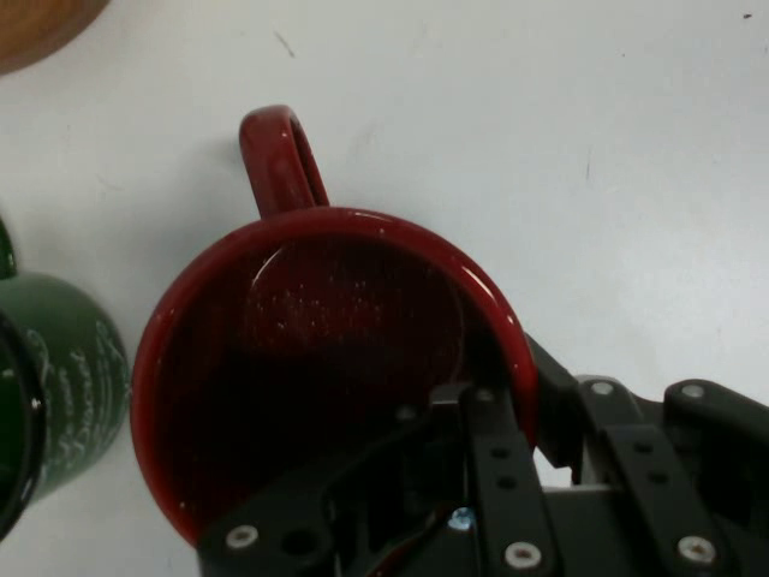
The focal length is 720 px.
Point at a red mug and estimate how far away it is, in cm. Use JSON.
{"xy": [321, 319], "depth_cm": 22.7}
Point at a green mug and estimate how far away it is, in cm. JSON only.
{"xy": [65, 384], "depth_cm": 21.9}
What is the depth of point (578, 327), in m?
0.265
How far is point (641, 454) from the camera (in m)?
0.117
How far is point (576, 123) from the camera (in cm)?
26.2
